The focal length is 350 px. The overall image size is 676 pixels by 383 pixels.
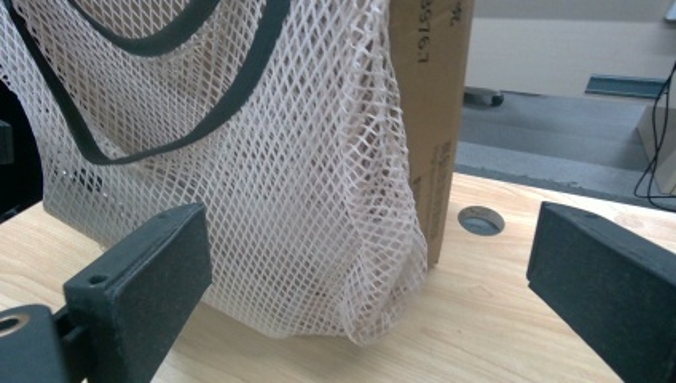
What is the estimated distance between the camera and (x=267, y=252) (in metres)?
0.207

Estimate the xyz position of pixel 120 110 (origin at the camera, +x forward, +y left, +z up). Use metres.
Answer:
(0.201, 0.126, 0.047)

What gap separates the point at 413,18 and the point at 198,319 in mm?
295

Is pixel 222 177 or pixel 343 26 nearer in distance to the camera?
pixel 343 26

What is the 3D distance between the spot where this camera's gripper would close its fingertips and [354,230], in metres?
0.072

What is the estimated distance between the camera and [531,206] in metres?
0.397

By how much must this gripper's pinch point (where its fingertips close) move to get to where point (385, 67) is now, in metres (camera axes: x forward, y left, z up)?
(0.024, -0.010, 0.055)

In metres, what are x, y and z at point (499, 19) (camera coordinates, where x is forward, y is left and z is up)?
(1.150, -0.543, 0.572)

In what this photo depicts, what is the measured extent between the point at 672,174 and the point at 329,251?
4.644ft

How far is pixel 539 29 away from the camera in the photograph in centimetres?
111.0

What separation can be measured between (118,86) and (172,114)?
0.035m

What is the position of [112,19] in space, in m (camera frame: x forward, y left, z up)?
(0.171, 0.112, 0.085)

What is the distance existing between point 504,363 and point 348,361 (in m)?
0.119

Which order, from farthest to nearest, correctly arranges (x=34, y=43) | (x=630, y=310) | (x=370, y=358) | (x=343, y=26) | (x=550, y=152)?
(x=550, y=152)
(x=370, y=358)
(x=34, y=43)
(x=343, y=26)
(x=630, y=310)

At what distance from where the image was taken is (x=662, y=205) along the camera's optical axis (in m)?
1.116

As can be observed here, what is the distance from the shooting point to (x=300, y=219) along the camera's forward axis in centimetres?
18.6

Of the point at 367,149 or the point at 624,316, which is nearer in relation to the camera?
the point at 624,316

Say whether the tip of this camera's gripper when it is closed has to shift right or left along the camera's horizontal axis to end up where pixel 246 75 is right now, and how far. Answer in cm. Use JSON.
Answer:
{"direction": "left", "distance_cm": 4.7}

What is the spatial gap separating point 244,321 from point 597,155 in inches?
63.30

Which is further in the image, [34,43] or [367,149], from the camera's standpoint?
[34,43]

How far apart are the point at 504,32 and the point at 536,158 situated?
528mm

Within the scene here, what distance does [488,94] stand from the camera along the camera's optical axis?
5.947ft

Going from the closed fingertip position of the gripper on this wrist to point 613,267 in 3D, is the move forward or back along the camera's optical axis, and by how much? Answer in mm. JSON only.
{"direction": "back", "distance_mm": 43}

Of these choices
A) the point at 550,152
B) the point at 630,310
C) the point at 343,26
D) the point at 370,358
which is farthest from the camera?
the point at 550,152

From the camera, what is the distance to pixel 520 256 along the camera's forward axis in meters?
0.341

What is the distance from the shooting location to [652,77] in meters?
1.043

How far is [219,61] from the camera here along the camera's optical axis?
6.40 inches
